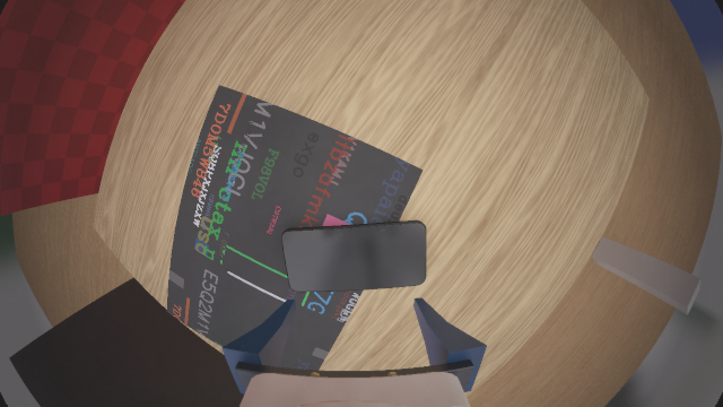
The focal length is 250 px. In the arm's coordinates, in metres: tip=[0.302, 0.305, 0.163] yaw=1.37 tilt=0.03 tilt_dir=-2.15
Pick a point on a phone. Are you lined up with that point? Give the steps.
Phone: at (356, 256)
Where the gripper would land: (357, 259)
Gap right in the picture ≈ -0.001 m
Gap up in the picture ≈ 0.005 m
Picture right, in the arm's axes = (cos(yaw), sin(yaw)) = (cos(1.37), sin(1.37)) = (0.199, 0.980)
Picture up, in the arm's axes = (-sin(yaw), cos(yaw)) = (-0.980, 0.199)
Move = gap right × picture right + gap up × picture up = -0.001 × (0.199, 0.980) + 0.005 × (-0.980, 0.199) = (-0.005, 0.000) m
Goal = tip + move = (0.302, 0.305) + (-0.005, 0.000) = (0.297, 0.305) m
Length of the move = √((-0.005)² + 0.000²) = 0.005 m
Lined up (within 0.02 m)? 0.005 < 0.02, so yes
